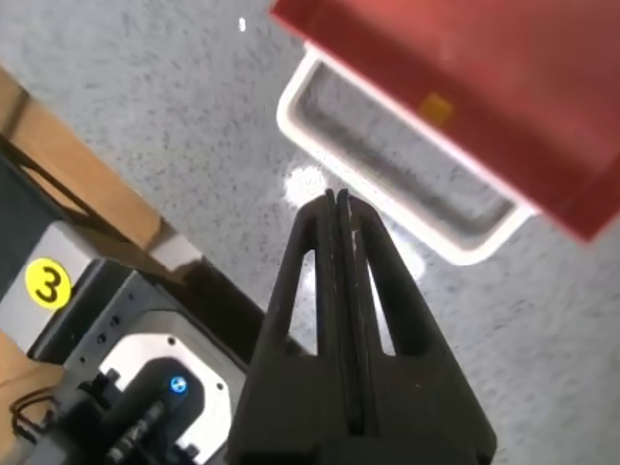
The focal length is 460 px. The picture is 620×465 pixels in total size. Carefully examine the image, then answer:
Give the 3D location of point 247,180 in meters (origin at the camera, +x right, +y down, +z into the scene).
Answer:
(-0.044, -0.037, 0.324)

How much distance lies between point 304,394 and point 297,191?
24.9 cm

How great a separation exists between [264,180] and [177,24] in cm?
12.0

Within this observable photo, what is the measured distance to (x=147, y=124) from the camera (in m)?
0.34

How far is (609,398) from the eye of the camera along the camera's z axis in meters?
0.29

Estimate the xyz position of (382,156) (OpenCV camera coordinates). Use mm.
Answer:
(46, -48, 294)

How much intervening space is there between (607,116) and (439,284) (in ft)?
0.44

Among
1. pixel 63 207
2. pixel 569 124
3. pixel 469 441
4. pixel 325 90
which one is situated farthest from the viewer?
pixel 63 207

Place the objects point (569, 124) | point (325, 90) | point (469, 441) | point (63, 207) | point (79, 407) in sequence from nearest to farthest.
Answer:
point (469, 441)
point (569, 124)
point (325, 90)
point (63, 207)
point (79, 407)

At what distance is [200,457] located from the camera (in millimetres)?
441

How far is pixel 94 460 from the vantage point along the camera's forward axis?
43.0 centimetres

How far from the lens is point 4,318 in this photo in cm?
44.3

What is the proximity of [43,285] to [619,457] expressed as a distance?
0.47 metres

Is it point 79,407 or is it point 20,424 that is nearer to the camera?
point 79,407

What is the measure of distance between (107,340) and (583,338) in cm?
40.4

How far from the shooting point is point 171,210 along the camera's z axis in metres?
0.35

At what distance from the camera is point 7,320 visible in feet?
1.45

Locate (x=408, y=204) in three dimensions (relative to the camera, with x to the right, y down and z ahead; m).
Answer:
(0.063, -0.018, 0.297)

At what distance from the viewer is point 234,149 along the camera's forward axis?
1.053 feet

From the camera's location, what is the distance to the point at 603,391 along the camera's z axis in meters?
0.29

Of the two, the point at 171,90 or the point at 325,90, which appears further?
the point at 171,90

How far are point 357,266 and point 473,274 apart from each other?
22.3cm

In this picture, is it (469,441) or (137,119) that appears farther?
(137,119)
